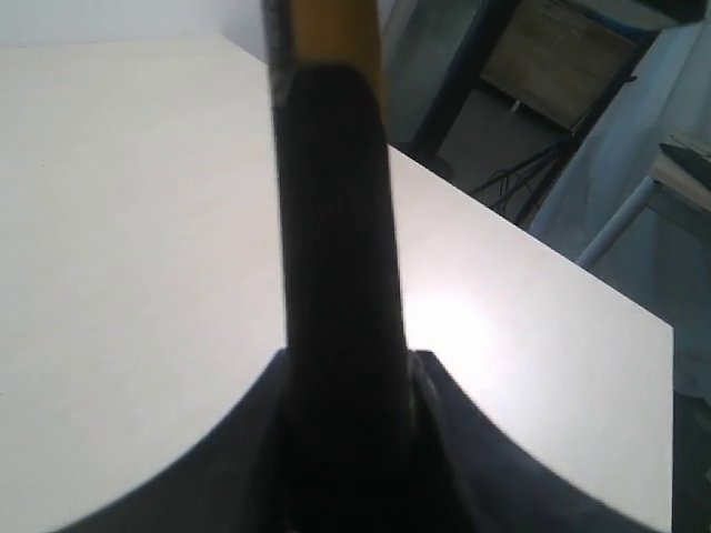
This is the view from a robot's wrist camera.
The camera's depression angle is 35°.
